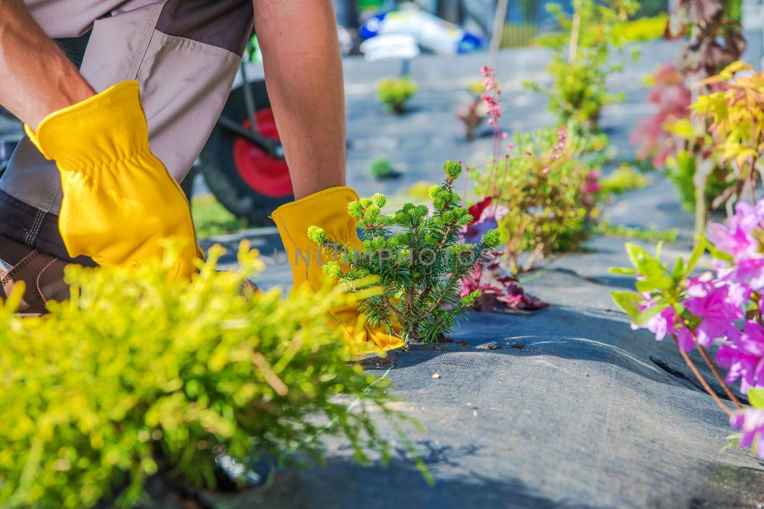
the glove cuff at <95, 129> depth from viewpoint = 940 millimeters
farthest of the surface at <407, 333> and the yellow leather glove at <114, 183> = The surface at <407, 333>
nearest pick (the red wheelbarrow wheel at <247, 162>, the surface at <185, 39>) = The surface at <185, 39>
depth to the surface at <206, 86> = 1265 millimeters
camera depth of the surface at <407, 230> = 1116 millimeters
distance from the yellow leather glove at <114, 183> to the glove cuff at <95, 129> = 57 millimeters
